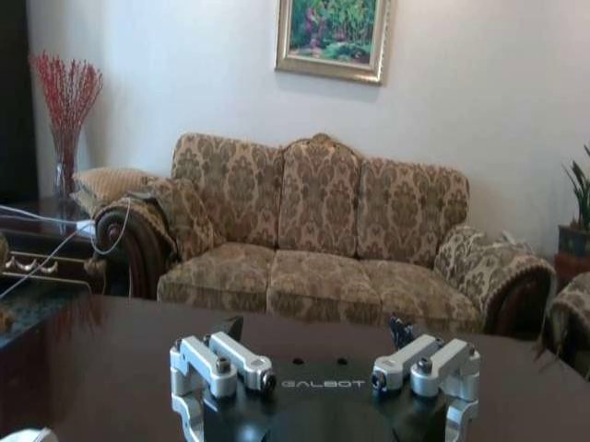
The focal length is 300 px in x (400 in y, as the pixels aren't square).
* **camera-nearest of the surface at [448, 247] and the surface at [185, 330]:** the surface at [185, 330]
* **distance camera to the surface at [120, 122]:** 2.29 metres
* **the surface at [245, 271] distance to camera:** 1.56 metres
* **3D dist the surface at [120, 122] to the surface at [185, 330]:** 1.88 metres
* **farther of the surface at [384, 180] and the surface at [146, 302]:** the surface at [384, 180]
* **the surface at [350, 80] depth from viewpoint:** 2.25 metres
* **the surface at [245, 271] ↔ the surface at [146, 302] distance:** 0.57 metres
